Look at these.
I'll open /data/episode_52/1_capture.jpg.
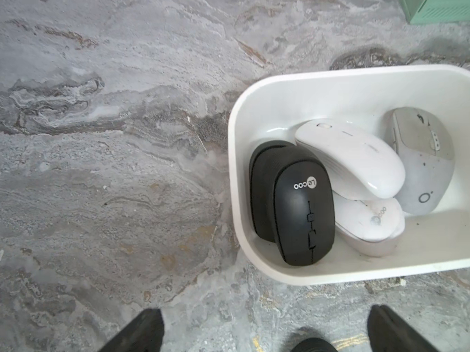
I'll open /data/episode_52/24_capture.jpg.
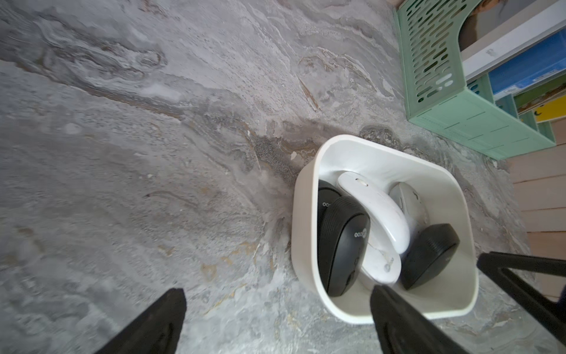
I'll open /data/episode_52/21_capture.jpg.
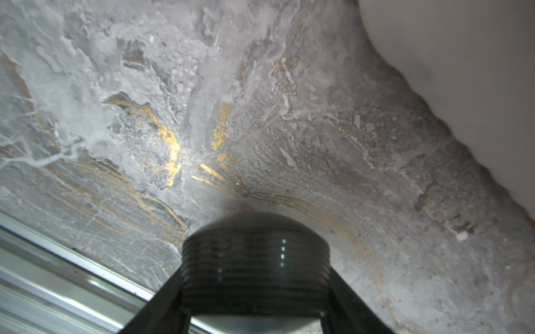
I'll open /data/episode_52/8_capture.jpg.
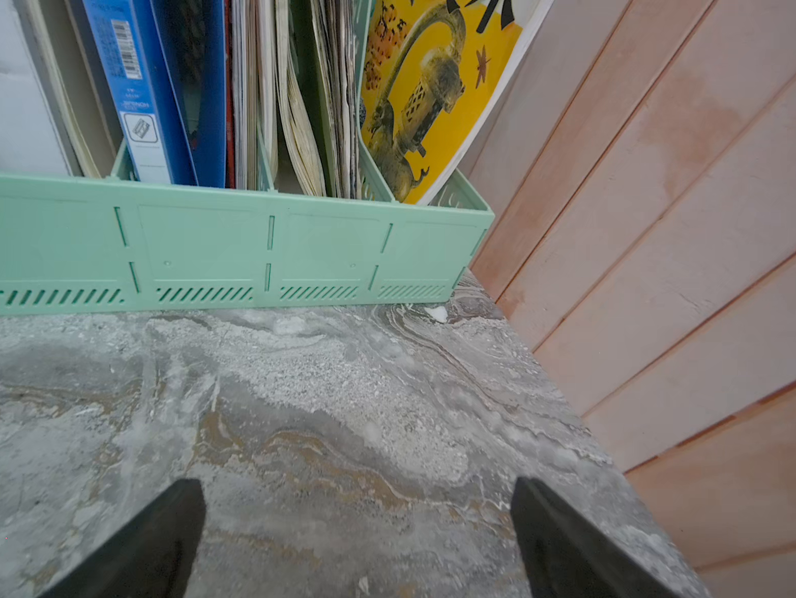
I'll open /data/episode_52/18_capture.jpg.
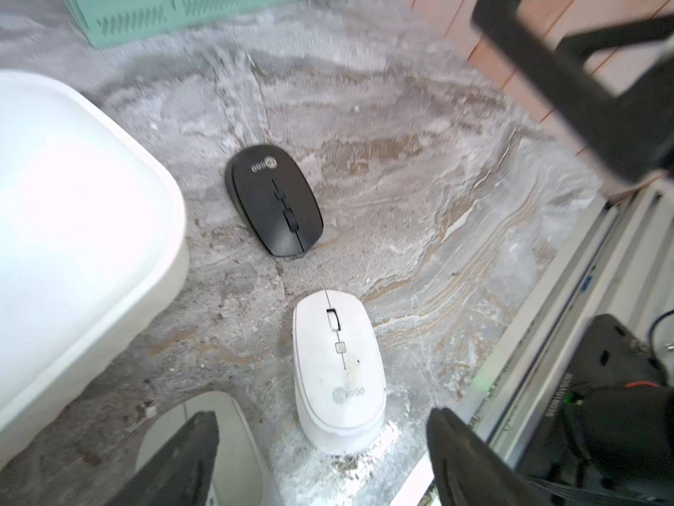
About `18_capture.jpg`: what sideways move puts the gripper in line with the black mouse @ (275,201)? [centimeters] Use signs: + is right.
-3.5
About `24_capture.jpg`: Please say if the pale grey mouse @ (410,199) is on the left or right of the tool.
right
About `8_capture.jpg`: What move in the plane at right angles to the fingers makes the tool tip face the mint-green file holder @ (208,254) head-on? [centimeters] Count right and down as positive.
(-9.6, -1.7)
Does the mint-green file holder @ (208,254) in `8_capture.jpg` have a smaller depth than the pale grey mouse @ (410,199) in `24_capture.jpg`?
Yes
